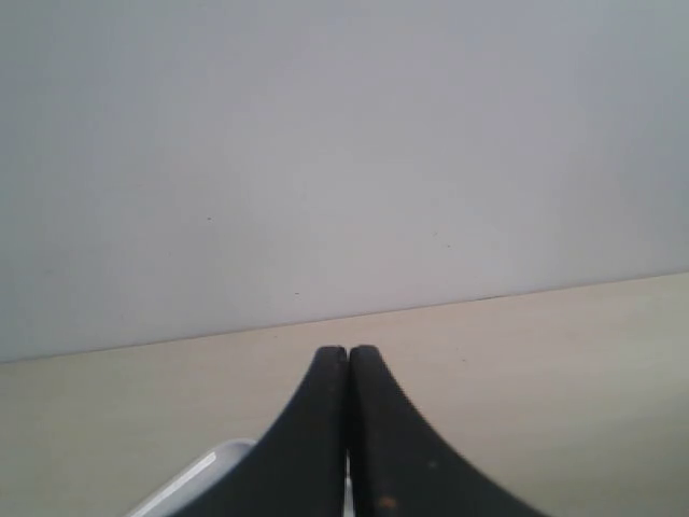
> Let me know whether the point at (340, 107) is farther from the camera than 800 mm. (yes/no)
No
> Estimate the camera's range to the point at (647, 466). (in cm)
40.3 cm
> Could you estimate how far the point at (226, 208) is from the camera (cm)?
67.2 cm
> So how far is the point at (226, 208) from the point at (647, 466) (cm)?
50.9 cm
